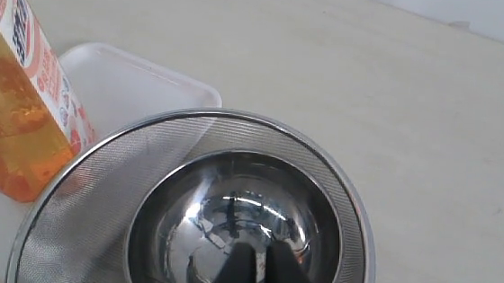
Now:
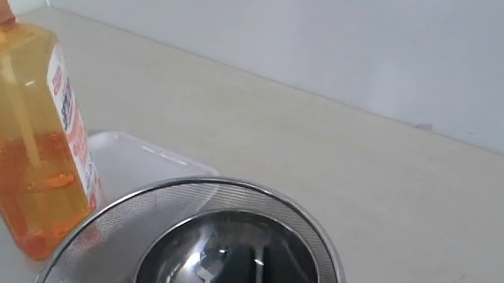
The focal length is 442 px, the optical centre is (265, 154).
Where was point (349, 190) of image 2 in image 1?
[369, 107]
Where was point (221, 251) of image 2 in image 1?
[226, 197]
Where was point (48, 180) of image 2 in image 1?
[14, 120]
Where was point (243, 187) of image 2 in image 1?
[250, 121]
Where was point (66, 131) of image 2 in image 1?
[23, 65]
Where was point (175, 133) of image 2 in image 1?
[166, 42]
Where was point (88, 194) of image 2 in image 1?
[67, 132]
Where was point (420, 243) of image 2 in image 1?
[450, 169]
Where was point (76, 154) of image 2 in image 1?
[42, 90]
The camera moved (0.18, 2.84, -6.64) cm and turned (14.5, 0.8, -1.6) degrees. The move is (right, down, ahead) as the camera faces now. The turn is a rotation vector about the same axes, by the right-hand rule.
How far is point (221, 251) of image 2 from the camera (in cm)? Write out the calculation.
Match in image 1: (226, 197)
Lens distortion: small
Corrected for the turn = (226, 197) rotated by (-14.5, -0.8, 1.6) degrees = (214, 314)
Shift in y = 314 - 251 = 63 px
Pixels from centre = 314 - 154 = 160 px
Depth = (focal length × move down - pixels from centre × move ahead) / shift = (442 × 2.84 - 160 × (-6.64)) / 63 = (1255.28 - (-1062.4)) / 63 = 2317.68 / 63 = 36.8 cm
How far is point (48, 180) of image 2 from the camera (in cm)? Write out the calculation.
Match in image 1: (14, 120)
Lens distortion: small
Corrected for the turn = (14, 120) rotated by (-14.5, -0.8, 1.6) degrees = (2, 226)
Shift in x = 2 - 48 = -46 px
Pixels from centre = 2 - 265 = -263 px
Depth = (focal length × move right - pixels from centre × move ahead) / shift = (442 × 0.18 - (-263) × (-6.64)) / (-46) = (79.56 - 1746.32) / (-46) = -1666.76 / (-46) = 36.2 cm
